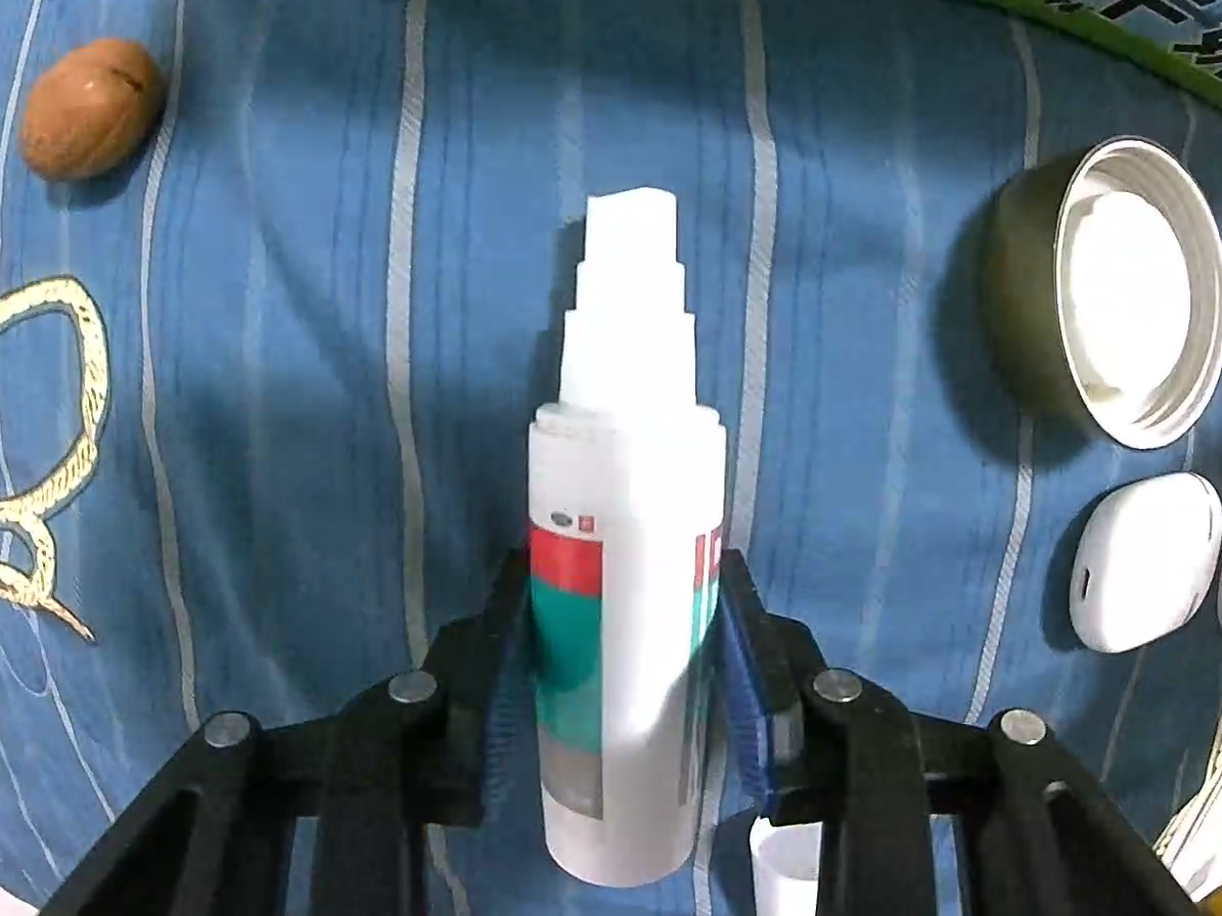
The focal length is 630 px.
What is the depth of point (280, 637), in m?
0.117
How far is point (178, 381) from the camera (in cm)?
11.1
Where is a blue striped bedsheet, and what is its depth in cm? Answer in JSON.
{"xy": [308, 323], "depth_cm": 11.2}
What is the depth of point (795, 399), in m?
0.113
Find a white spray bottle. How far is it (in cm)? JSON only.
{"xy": [627, 528], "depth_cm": 9.1}
